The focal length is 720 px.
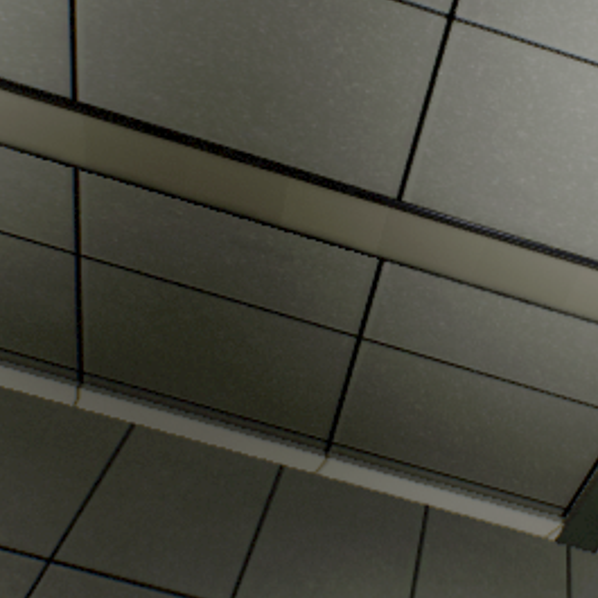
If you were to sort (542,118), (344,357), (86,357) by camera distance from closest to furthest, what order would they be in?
(542,118)
(344,357)
(86,357)

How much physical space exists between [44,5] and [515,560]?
2084 mm

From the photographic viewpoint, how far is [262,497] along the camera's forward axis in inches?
96.8

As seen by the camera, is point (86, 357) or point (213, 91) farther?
point (86, 357)

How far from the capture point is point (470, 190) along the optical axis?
169 cm

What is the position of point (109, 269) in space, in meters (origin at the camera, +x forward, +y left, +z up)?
(2.21, 0.51, 0.10)

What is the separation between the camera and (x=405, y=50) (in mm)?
1511

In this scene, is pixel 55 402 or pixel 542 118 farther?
pixel 55 402

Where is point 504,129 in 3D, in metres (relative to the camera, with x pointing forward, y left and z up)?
(1.56, -0.47, 0.39)

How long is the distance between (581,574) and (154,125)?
1917 mm

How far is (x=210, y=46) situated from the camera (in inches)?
65.0

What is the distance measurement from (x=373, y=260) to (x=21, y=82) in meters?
0.95

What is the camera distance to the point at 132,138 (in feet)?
6.00

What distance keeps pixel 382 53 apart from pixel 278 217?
513mm

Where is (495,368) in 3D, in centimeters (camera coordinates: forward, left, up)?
(204, -57, -20)

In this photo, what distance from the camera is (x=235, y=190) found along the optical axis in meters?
1.84

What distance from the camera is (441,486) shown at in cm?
243

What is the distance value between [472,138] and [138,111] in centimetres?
81

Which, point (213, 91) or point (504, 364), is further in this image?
point (504, 364)

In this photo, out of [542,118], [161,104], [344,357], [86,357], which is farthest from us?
[86,357]

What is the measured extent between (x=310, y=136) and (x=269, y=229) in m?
0.31

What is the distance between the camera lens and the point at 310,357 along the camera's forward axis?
2.22m

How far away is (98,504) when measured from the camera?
7.87 feet
